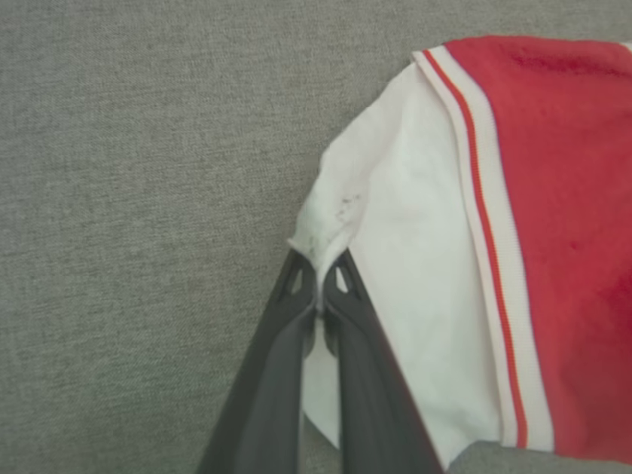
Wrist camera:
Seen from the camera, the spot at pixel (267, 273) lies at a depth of 13.7 centimeters.
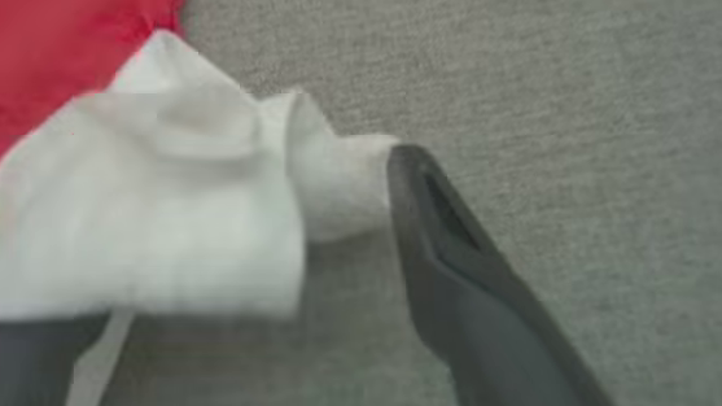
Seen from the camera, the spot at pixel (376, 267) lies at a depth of 13.1 centimeters.
